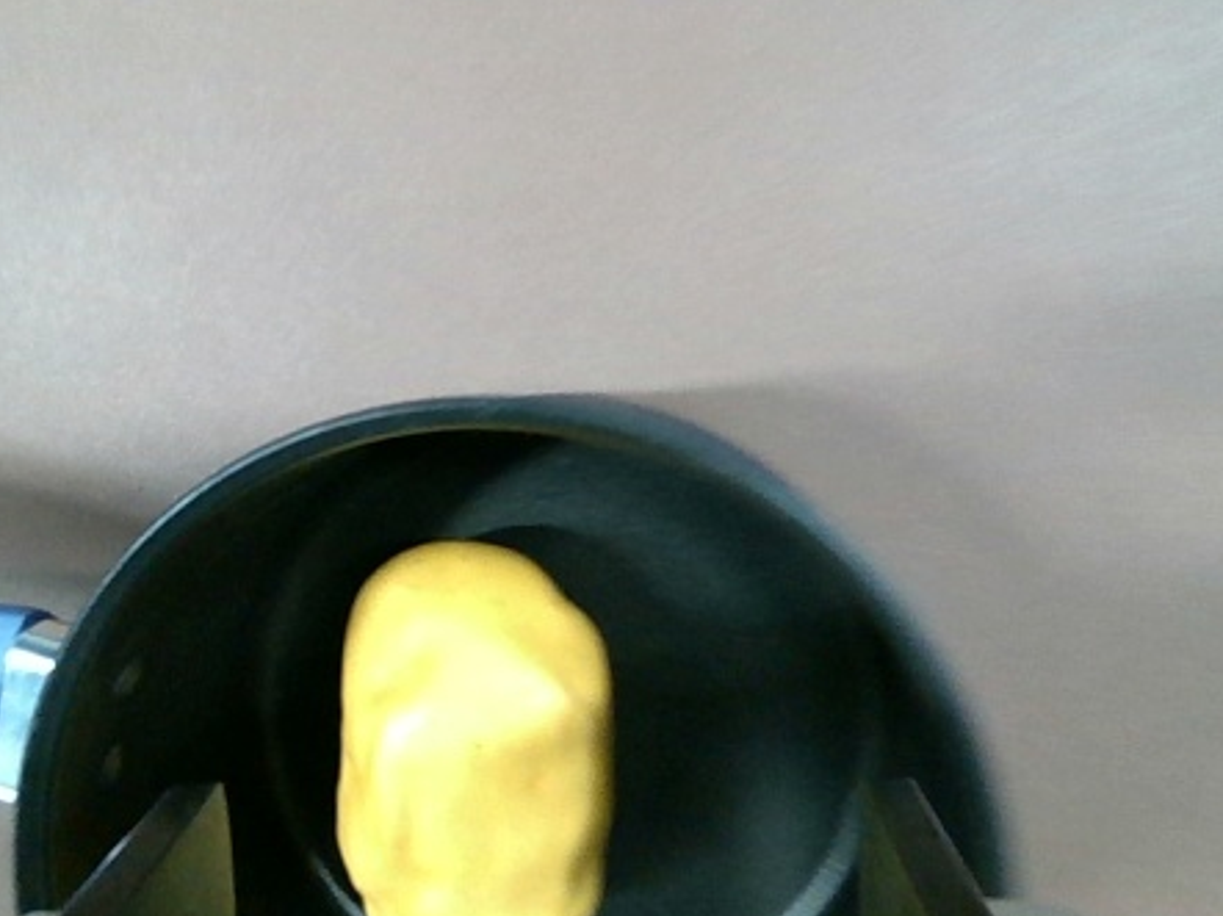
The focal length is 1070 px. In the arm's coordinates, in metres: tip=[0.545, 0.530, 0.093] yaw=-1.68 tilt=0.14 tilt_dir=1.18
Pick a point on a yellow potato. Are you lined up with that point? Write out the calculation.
Yellow potato: pixel (477, 798)
Going straight down, the gripper lands at: (577, 722)
Gap right in the image ~ -0.018 m
Gap up in the image ~ -0.012 m
Image right, in the arm's axes = (cos(yaw), sin(yaw)) = (cos(-1.68), sin(-1.68)) = (-0.109, -0.994)
Image up, in the arm's axes = (-sin(yaw), cos(yaw)) = (0.994, -0.109)
Move = gap right * image right + gap up * image up = -0.018 * (-0.109, -0.994) + (-0.012) * (0.994, -0.109) = (-0.010, 0.019) m
New position = tip + move = (0.545, 0.530) + (-0.010, 0.019) = (0.535, 0.549) m
Length of the move = sqrt((-0.010)**2 + 0.019**2) = 0.021 m
Lined up (within 0.02 m)? 0.021 >= 0.02, so no
